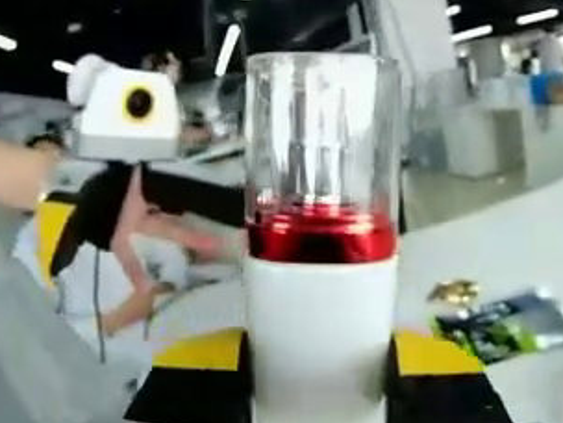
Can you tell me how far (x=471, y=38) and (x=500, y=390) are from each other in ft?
18.108

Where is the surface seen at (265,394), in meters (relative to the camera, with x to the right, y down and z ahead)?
(-0.005, 0.049, 0.098)

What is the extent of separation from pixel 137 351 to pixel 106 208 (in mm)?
288

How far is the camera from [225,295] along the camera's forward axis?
0.615m

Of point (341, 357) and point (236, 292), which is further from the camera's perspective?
point (236, 292)

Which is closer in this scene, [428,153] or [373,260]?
[373,260]

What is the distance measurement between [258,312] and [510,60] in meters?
5.303

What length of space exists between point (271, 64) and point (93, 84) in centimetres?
20.9

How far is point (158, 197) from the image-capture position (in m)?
0.284

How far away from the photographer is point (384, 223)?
9.1 cm

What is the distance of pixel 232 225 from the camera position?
27.5cm

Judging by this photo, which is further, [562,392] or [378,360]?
[562,392]

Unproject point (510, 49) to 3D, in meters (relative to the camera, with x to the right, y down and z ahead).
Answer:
(2.931, -2.021, 4.110)

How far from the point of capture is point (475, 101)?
3.492m

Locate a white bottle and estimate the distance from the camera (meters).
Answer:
(319, 412), 0.094 meters

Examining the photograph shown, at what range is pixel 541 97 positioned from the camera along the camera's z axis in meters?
2.423

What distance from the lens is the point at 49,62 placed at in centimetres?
429.8

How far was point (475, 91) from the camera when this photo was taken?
3.495 meters
